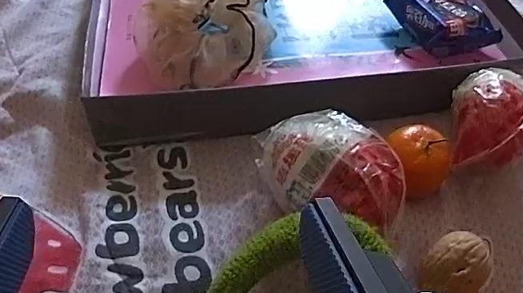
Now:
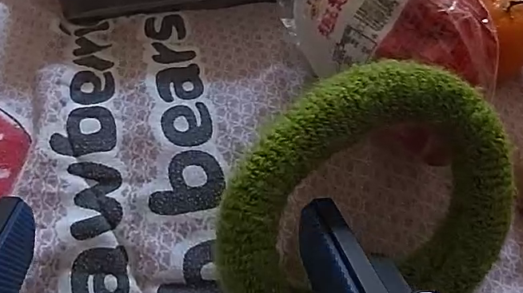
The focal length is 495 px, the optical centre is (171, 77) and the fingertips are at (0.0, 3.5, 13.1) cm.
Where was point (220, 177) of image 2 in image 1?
[208, 274]
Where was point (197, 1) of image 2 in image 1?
[196, 135]
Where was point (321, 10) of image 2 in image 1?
[278, 165]
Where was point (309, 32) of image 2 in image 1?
[271, 177]
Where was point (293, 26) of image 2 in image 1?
[262, 167]
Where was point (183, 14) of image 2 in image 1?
[185, 146]
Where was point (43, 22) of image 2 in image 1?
[80, 150]
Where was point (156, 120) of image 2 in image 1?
[166, 234]
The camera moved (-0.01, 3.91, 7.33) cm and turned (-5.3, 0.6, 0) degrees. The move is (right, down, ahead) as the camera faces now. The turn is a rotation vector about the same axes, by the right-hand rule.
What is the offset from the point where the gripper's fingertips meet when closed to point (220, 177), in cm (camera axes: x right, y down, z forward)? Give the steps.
In image 1: (208, 274)
Lens distortion: too large to triangulate
Estimated depth ≈ 14.4 cm
Right of the camera = (x - centre x) * depth / focal length = (220 - 171) * 14.4 / 495 = 1.4 cm
Down from the camera = (y - centre y) * depth / focal length = (177 - 77) * 14.4 / 495 = 2.9 cm
From the fingertips = (right, down, depth) - fingertips = (1.4, 2.9, 14.4) - (0.0, 3.5, 13.1) = (1.4, -0.6, 1.3) cm
Would the fingertips close on that exact spot? maybe
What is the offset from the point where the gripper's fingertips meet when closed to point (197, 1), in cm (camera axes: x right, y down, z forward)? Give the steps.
In image 1: (196, 135)
Lens distortion: small
With the camera's turn undone = (196, 135) rotated by (5.3, -0.6, 0) degrees = (191, 89)
Disparity in y = 89 - 1 = 88 px
Pixels from centre = 89 - 77 = 12 px
Depth = (focal length * move down - pixels from centre * move ahead) / disparity = (495 * 3.91 - 12 * 7.33) / 88 = (1935.45 - 87.96) / 88 = 1847.49 / 88 = 21.0 cm
Right of the camera = (x - centre x) * depth / focal length = (197 - 171) * 21.0 / 495 = 1.1 cm
Down from the camera = (y - centre y) * depth / focal length = (1 - 77) * 21.0 / 495 = -3.2 cm
From the fingertips = (right, down, depth) - fingertips = (1.1, -3.2, 21.0) - (0.0, 3.5, 13.1) = (1.1, -6.7, 7.9) cm
Would the fingertips close on that exact spot? no
